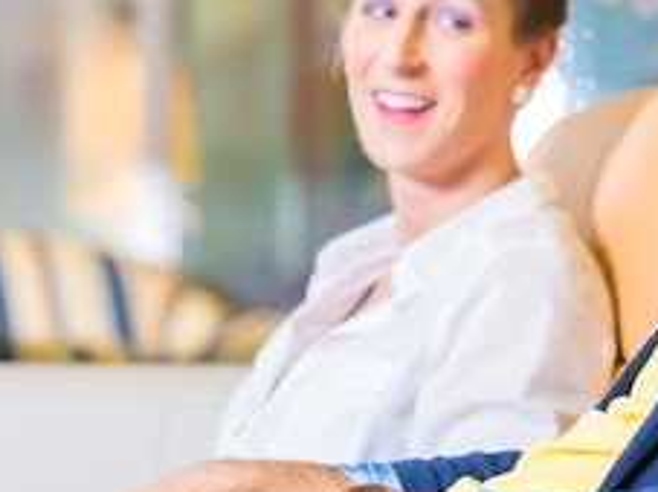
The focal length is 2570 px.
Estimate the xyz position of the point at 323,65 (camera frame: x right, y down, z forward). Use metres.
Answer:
(-0.02, -0.51, 7.26)

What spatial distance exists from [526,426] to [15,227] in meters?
5.97

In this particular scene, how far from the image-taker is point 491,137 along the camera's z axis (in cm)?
236

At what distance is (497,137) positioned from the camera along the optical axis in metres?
2.37

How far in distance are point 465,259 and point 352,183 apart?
5.13 m

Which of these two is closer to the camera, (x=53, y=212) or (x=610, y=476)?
(x=610, y=476)

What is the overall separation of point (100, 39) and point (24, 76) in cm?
40

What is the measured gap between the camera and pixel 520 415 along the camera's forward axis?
205cm

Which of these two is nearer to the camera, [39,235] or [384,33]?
[384,33]

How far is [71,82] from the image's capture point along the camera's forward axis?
7.84 m

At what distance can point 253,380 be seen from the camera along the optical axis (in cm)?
236

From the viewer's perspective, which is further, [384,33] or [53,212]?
[53,212]

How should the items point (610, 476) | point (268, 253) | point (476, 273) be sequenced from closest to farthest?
point (610, 476)
point (476, 273)
point (268, 253)

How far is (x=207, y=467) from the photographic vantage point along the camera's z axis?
1.90 m

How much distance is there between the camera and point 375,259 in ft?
7.90

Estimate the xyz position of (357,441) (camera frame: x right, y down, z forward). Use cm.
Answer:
(2, 17, 217)

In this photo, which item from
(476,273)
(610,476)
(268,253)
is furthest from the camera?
(268,253)

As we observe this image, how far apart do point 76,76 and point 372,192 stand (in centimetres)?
113

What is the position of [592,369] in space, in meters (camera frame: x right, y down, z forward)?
(0.22, 0.10, 2.11)

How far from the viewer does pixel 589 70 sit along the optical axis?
278 centimetres

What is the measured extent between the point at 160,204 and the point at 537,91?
482 centimetres

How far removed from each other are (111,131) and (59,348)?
0.65 meters

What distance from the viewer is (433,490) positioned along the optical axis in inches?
74.3
